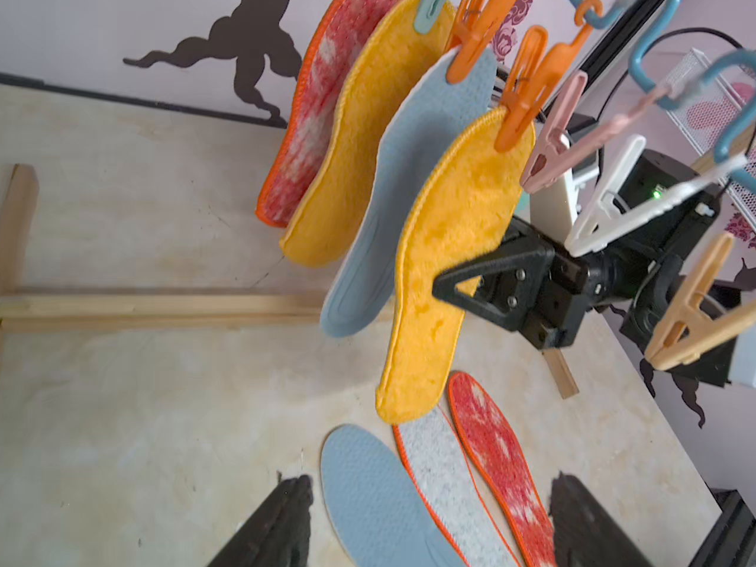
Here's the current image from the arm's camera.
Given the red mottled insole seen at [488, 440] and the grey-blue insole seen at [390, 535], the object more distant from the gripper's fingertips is the red mottled insole.
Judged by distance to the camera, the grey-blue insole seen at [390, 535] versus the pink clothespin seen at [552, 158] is farther.
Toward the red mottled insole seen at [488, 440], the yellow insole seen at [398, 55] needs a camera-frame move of 93 millimeters to the right, 311 millimeters down and 221 millimeters forward.
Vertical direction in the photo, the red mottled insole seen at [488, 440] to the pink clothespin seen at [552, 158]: up.
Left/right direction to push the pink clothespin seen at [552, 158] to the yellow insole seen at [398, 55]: left.
